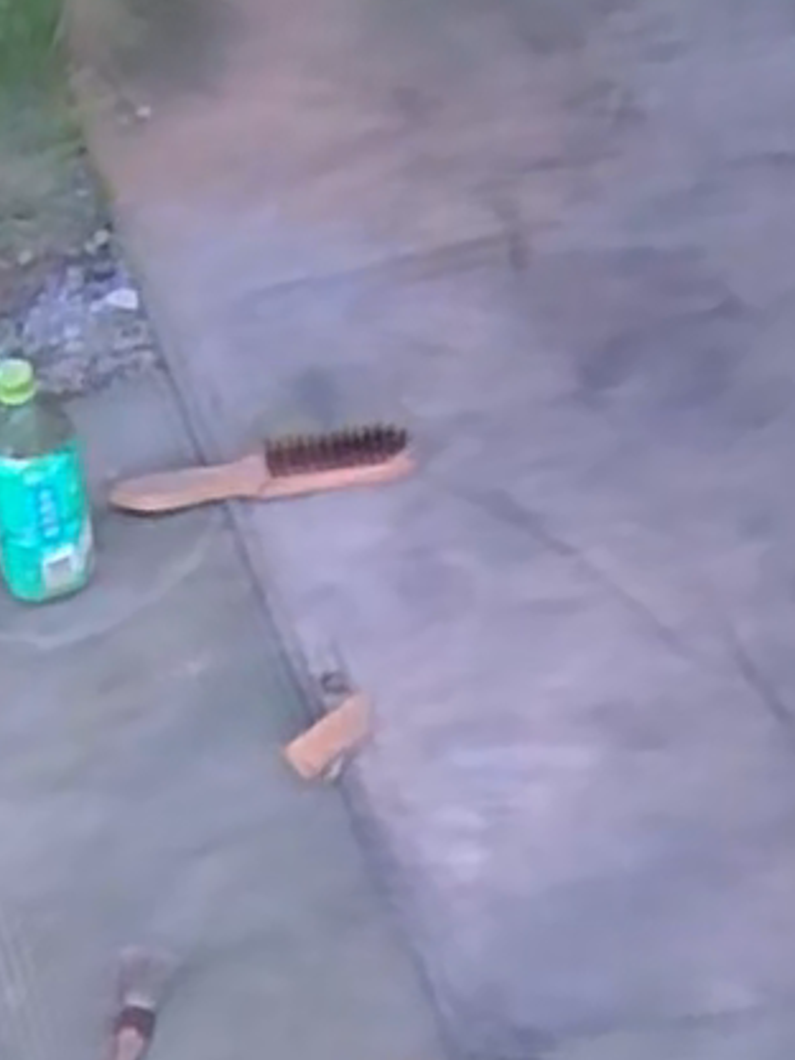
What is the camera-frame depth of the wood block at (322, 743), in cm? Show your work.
Opposite edges: (289, 769), (368, 701)
Actual span across the view ≈ 7.6 cm
Apparent span = √((368 − 289)² + (769 − 701)²) = 104 px
Focal length ≈ 1710 px
Depth = focal length × actual span ÷ apparent span = 1710 × 7.6 ÷ 104 = 125.0 cm
